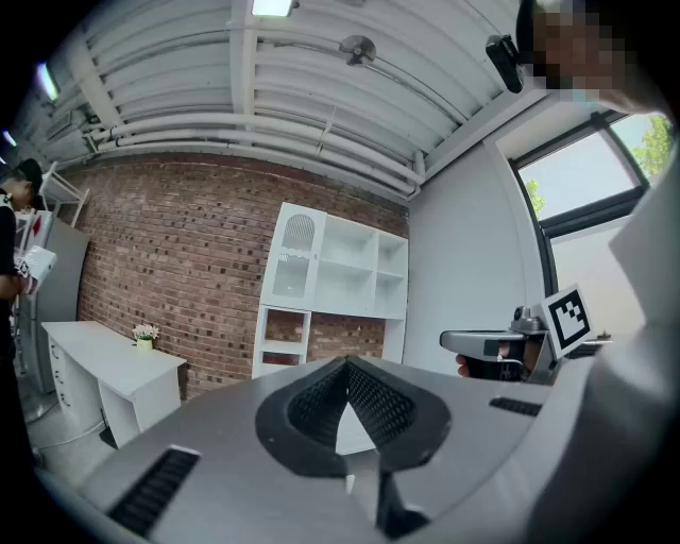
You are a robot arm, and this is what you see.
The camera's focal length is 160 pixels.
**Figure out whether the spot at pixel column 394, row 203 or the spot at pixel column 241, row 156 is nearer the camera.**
The spot at pixel column 241, row 156.

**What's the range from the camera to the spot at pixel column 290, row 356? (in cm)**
109 cm.

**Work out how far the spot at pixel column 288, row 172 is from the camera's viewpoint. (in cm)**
134 cm.

